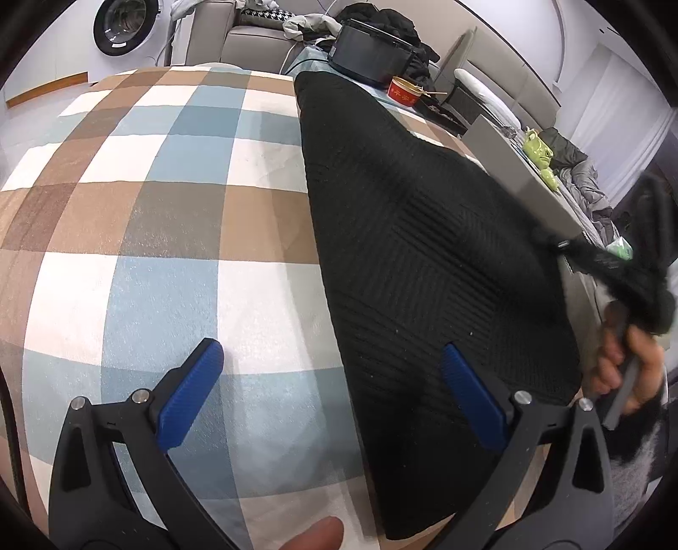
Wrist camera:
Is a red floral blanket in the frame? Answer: No.
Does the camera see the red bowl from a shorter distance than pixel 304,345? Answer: No.
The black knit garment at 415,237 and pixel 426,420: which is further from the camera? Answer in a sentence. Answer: That's the black knit garment at 415,237.
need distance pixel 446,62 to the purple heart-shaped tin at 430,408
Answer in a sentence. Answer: This image doesn't seem to have a purple heart-shaped tin in it.
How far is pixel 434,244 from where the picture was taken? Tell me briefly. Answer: 171 mm, roughly.
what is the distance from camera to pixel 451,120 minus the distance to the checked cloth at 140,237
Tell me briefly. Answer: 643 mm, approximately.
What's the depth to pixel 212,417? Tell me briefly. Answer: Close to 92 mm.
